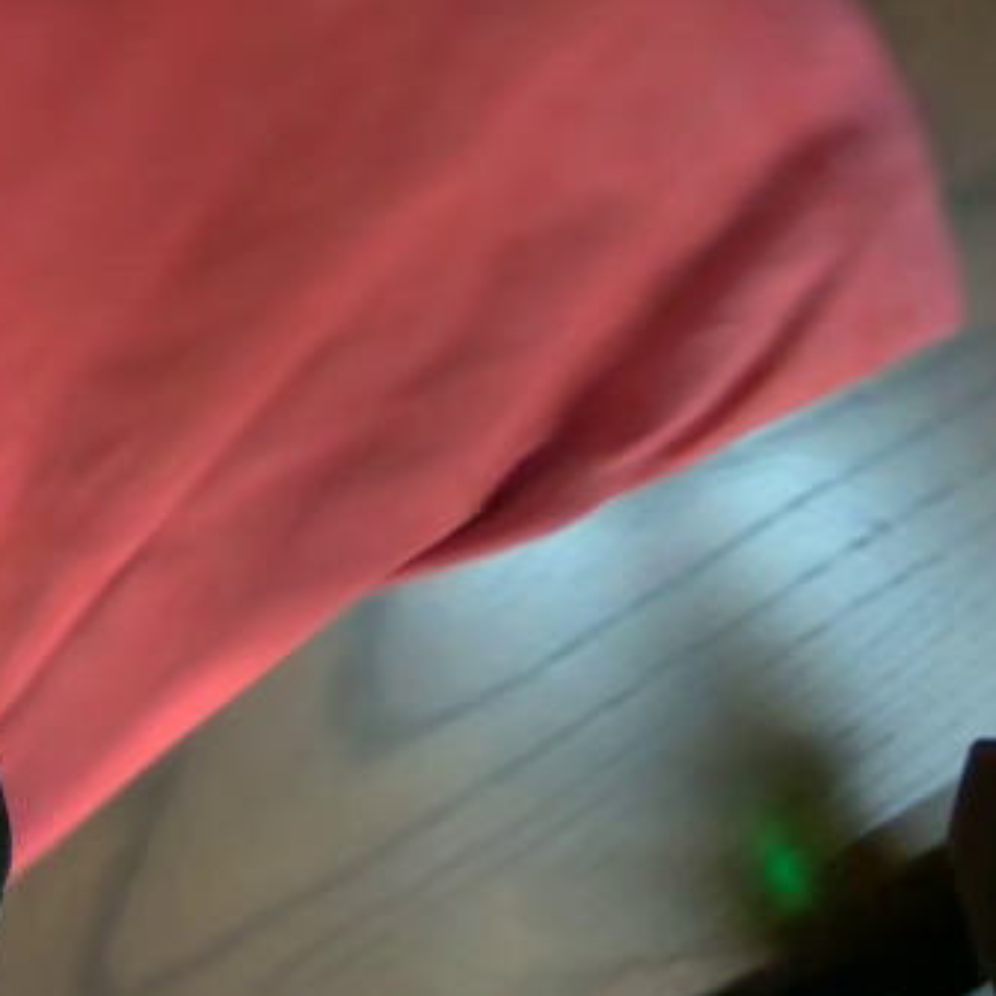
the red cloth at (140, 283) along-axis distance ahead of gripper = 4 in
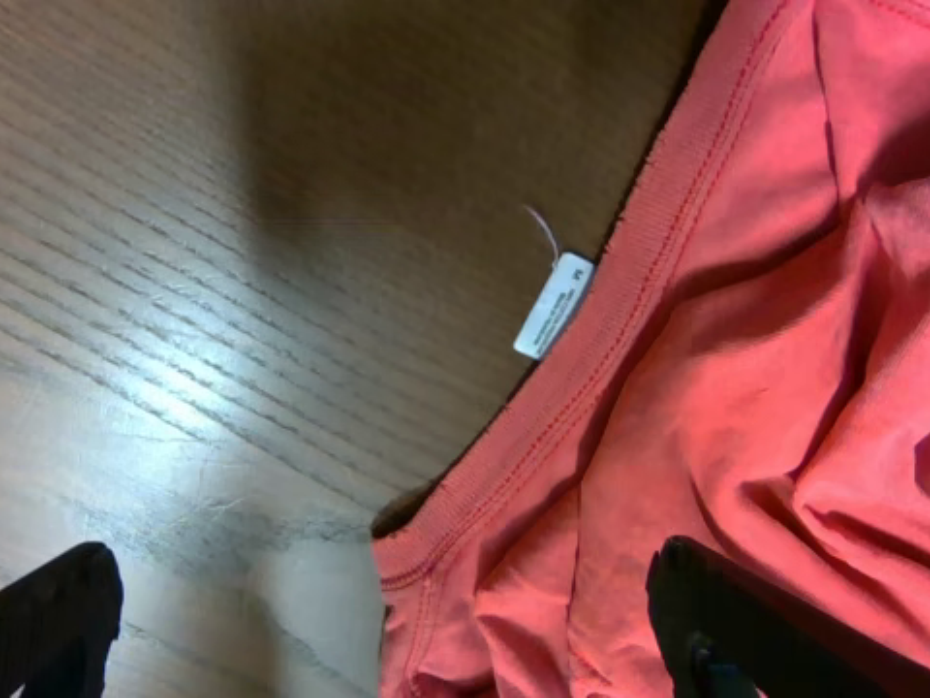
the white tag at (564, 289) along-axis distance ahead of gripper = 4 in
